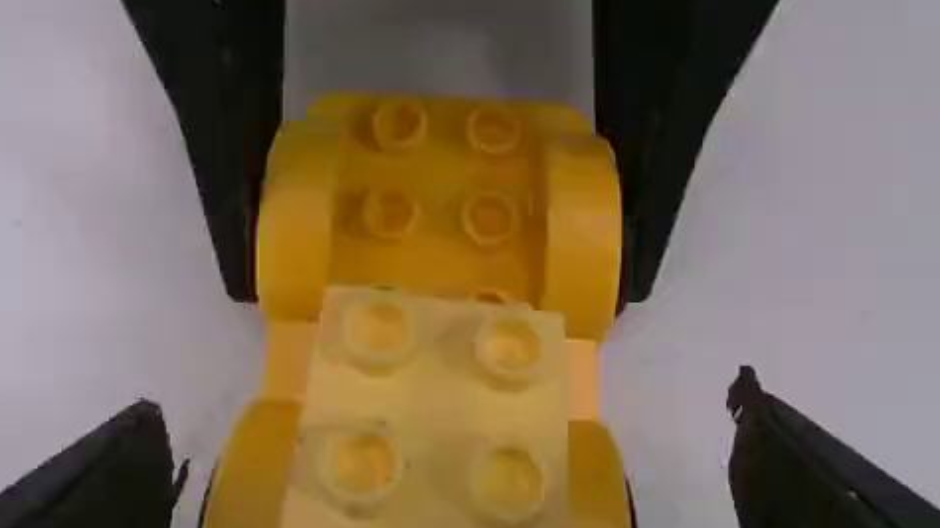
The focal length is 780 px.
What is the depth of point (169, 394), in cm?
13.5
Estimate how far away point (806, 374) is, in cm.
13.9
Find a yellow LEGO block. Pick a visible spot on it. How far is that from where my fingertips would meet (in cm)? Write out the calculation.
Where the fingertips would meet: at (454, 440), depth ~ 9.5 cm
Yellow LEGO block: at (466, 200), depth ~ 12.3 cm
Forward = object depth - fingertip depth = 12.3 - 9.5 = 2.8 cm
Right of the fingertips ~ 0.2 cm
Down from the fingertips ~ -2.8 cm
Straight-line distance = sqrt(forward**2 + right**2 + down**2) = sqrt(2.8**2 + 0.2**2 + (-2.8)**2) = 4.0 cm
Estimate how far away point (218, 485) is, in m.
0.099
